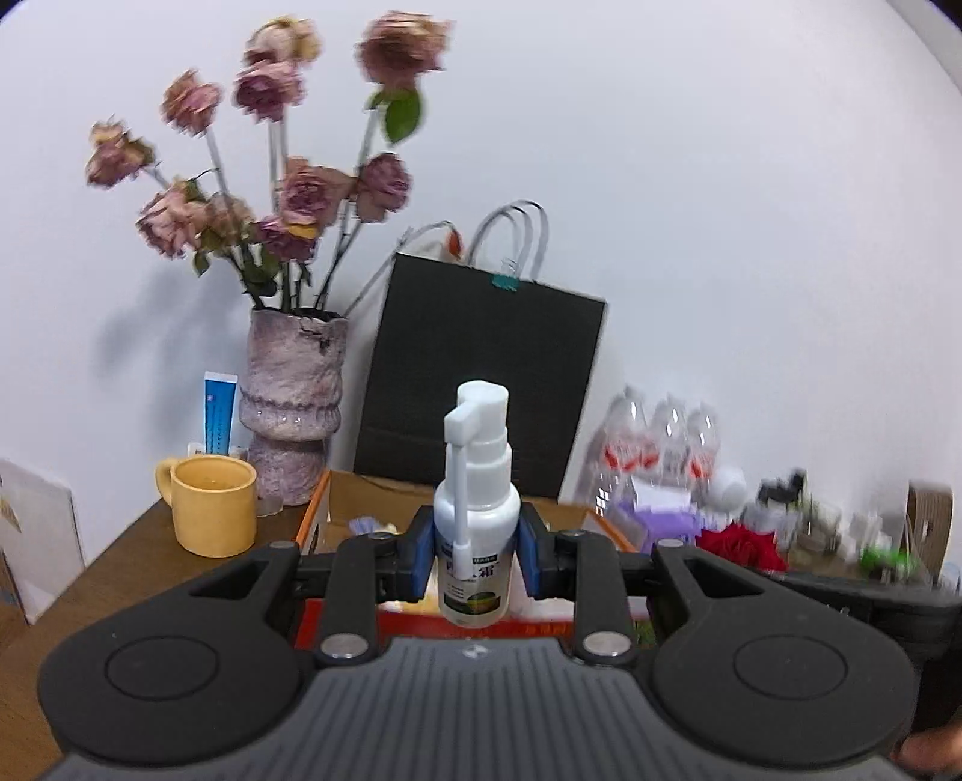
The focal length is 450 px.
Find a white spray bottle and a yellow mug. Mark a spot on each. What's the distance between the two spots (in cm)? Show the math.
White spray bottle: at (475, 497), depth ≈ 12.1 cm
Yellow mug: at (208, 492), depth ≈ 36.2 cm
Gap in the image plane ≈ 25.8 cm
Depth gap = 36.2 − 12.1 = 24.1 cm
Distance = √(gap in the image plane² + depth gap²) = √(25.8² + 24.1²) = 35.3 cm
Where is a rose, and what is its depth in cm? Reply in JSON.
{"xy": [398, 47], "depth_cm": 25.8}
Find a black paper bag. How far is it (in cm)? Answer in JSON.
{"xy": [449, 329], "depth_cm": 49.7}
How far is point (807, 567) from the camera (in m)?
0.596
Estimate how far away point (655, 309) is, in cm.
63.7
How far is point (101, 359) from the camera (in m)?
0.552
